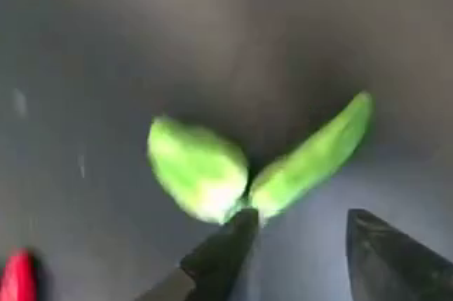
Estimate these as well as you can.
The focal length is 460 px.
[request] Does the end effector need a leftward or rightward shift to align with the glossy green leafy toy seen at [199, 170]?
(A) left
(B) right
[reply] A
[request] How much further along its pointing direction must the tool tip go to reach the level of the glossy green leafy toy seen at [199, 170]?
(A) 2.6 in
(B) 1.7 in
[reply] B
